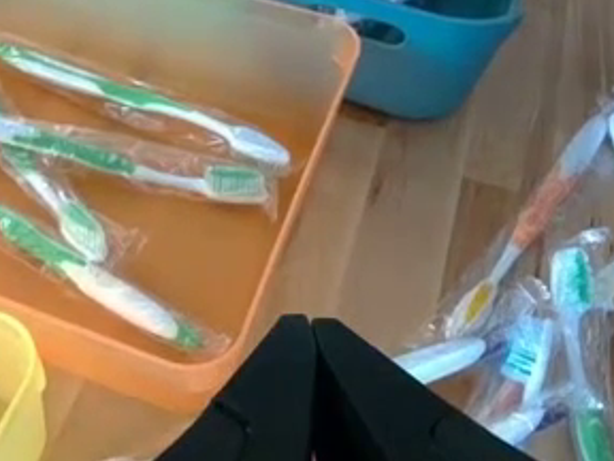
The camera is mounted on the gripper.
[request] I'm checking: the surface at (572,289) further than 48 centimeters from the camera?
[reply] nope
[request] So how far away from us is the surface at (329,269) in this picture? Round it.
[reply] 32 centimeters
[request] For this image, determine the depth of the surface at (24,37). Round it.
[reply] 38 centimeters
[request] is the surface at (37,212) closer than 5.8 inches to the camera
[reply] nope
